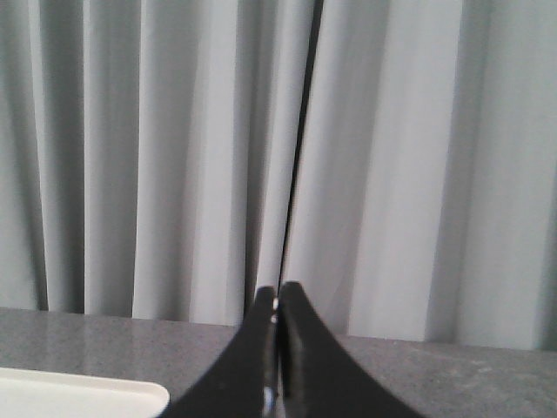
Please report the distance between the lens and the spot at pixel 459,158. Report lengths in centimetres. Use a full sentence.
Along the camera's viewing axis, the spot at pixel 459,158 is 65.9 centimetres out.

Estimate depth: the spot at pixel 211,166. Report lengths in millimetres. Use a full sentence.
The depth of the spot at pixel 211,166 is 677 millimetres.

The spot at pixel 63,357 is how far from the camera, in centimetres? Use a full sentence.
From the lens, the spot at pixel 63,357 is about 57.6 centimetres away.

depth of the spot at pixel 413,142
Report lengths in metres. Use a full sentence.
The z-distance from the camera to the spot at pixel 413,142 is 0.657 metres.

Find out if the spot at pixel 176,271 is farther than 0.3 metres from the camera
yes

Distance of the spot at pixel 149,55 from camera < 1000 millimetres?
yes

